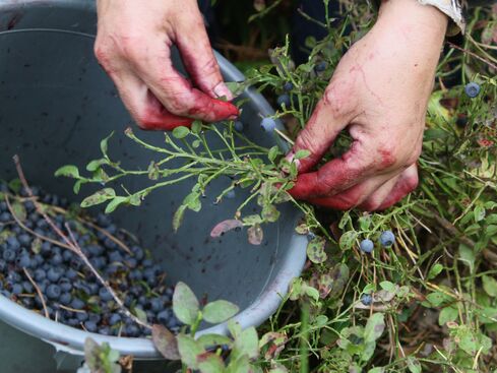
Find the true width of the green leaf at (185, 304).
About 1.3 cm across.

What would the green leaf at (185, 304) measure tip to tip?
2.3 cm or so.

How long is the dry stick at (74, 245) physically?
Roughly 14.5 cm at its longest.

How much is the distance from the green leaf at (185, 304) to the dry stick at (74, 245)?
About 23.4 cm, straight-line.

